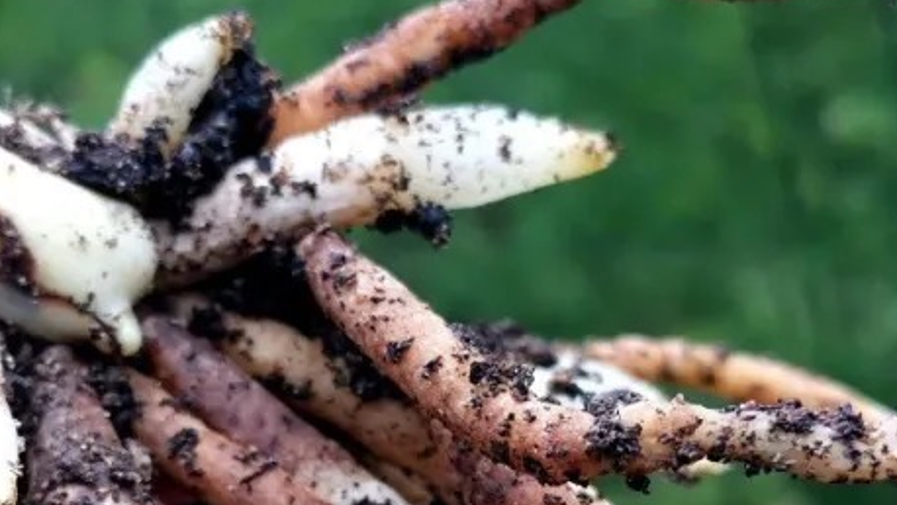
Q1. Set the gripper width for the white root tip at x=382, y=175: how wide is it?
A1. Approximately 0.9 cm.

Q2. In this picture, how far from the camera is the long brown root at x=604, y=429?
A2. Approximately 14.0 cm.

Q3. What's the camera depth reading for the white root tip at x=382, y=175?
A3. Approximately 17.2 cm.

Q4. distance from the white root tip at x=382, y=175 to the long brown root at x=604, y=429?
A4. Approximately 4.1 cm.

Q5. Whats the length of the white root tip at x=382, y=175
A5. Approximately 4.1 cm.

